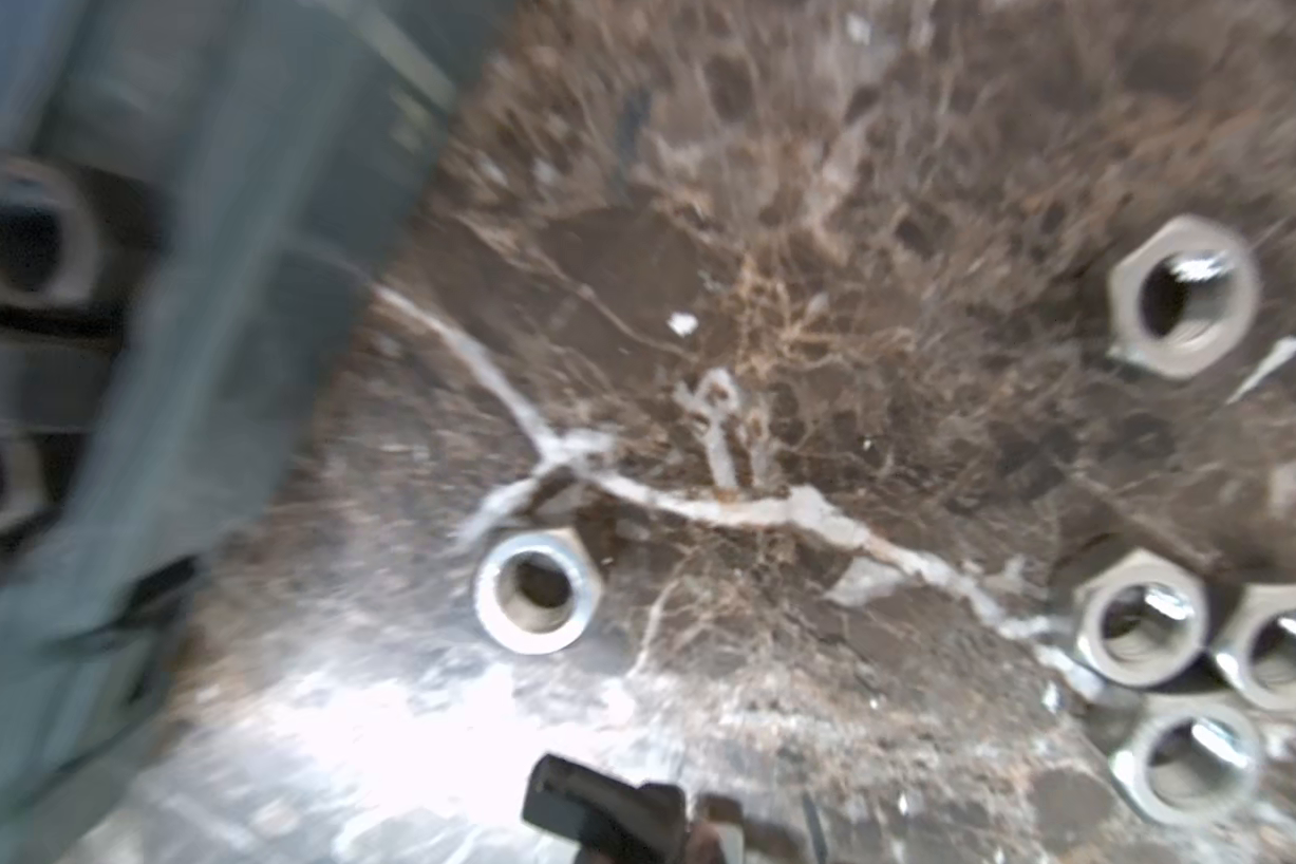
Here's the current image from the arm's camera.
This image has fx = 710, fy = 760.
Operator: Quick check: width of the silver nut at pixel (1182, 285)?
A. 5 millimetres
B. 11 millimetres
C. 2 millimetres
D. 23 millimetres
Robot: D
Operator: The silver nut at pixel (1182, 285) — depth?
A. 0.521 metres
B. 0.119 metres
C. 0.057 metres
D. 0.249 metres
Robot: B
